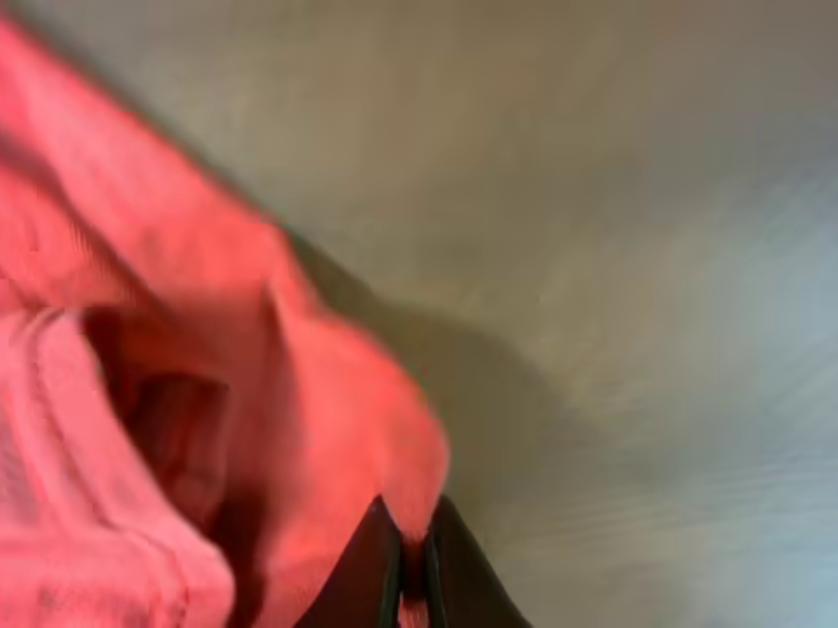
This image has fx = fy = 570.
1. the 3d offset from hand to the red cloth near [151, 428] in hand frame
0.052 m left, 0.006 m up, 0.017 m forward
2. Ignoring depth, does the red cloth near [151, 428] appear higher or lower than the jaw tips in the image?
higher
